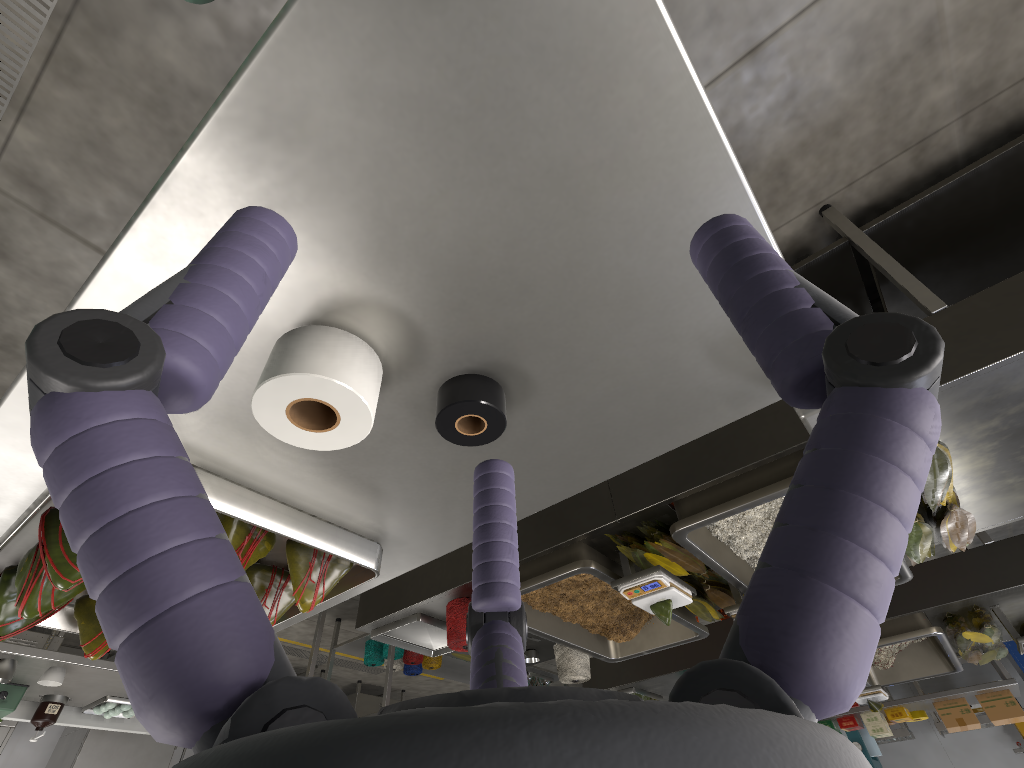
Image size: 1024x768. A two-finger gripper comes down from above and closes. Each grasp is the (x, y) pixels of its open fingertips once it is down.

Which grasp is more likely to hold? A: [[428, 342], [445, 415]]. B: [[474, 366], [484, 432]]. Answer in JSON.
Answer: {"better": "B", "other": "finger_hits_object"}

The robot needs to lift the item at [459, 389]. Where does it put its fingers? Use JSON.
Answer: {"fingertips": [[422, 402], [518, 402]]}

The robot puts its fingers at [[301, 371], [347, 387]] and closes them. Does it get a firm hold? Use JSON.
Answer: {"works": false, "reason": "too_narrow"}

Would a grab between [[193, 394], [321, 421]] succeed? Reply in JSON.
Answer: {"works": false, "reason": "finger_hits_object"}

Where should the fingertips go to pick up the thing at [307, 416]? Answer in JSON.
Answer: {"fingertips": [[255, 365], [383, 399]]}

